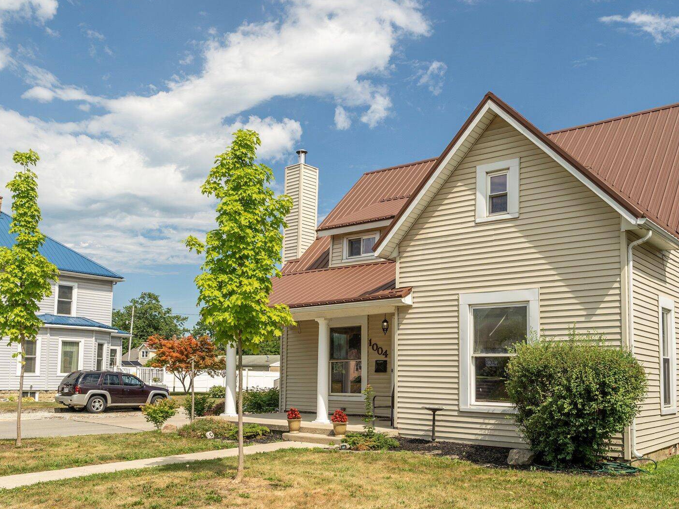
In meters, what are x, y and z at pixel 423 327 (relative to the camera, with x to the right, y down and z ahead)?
(1.76, 1.52, 13.95)

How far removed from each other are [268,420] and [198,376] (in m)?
28.3

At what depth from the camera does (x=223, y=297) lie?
988cm

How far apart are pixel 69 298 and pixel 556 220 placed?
2737 centimetres

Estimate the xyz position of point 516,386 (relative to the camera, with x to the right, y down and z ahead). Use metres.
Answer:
(2.98, 2.21, 11.18)

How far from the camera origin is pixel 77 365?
106 ft

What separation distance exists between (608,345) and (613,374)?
1250 millimetres

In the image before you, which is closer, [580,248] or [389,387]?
[580,248]

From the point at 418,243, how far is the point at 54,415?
15.7 m

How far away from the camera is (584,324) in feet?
38.5

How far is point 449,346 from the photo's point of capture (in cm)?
1350

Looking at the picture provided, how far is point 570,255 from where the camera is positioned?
12.0 meters

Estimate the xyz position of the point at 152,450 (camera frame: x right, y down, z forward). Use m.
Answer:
(-3.80, 3.99, 13.82)

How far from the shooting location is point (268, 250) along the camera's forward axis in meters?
10.2

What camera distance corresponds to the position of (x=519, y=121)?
12.7 meters

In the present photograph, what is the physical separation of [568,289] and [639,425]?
2.62 meters

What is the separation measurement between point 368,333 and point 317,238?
5.45 metres

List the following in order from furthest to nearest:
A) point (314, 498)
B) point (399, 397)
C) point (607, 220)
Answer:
point (399, 397) → point (607, 220) → point (314, 498)

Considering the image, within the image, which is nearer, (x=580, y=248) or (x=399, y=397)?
(x=580, y=248)

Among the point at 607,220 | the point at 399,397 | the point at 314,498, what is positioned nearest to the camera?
the point at 314,498

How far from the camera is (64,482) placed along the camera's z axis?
10.3 meters

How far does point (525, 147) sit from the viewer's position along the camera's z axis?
12926 millimetres

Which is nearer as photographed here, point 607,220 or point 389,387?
point 607,220
